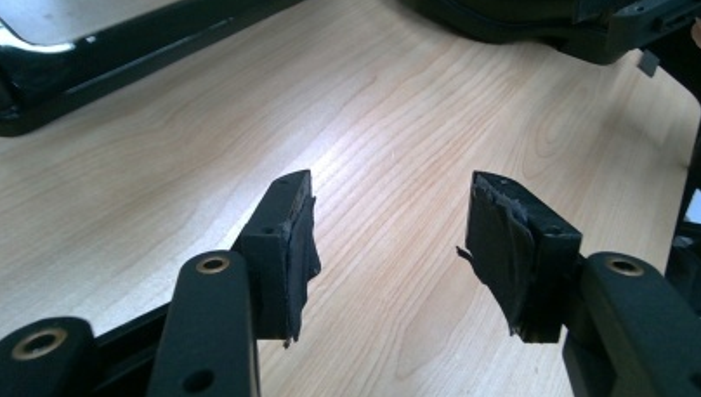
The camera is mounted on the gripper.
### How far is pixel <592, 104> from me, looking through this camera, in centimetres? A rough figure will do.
35 centimetres

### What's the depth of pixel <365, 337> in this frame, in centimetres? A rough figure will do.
19 centimetres

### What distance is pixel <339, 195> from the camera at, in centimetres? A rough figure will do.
22 centimetres

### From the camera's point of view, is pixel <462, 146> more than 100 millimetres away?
yes

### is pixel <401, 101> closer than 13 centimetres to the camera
no

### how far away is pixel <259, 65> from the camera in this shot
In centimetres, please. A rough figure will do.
24 centimetres

